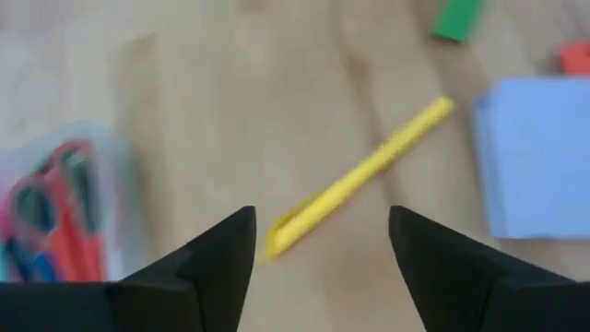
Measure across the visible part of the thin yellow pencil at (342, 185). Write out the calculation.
Real span ≈ 14.3 cm
Edges: (259, 252), (449, 99)
Span in pixels = √((449 − 259)² + (252 − 99)²) = 244 px
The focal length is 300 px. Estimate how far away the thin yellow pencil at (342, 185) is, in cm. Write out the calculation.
Depth = focal length × real span ÷ span in pixels = 300 × 14.3 ÷ 244 = 17.6 cm
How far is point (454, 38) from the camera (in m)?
0.172
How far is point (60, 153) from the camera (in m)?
0.200
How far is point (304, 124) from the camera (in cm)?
19.3
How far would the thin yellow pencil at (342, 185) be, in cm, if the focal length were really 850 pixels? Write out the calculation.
Depth = focal length × real span ÷ span in pixels = 850 × 14.3 ÷ 244 = 49.8 cm
